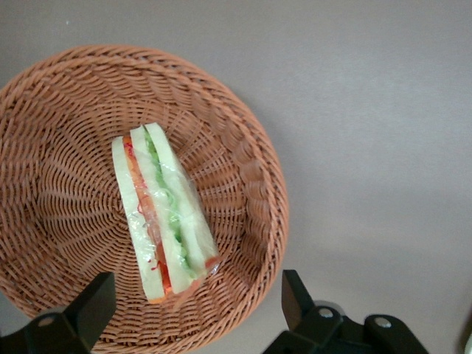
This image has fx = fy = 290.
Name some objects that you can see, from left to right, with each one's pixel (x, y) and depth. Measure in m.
1. brown wicker basket: [63, 223], 0.302 m
2. wrapped sandwich: [175, 248], 0.203 m

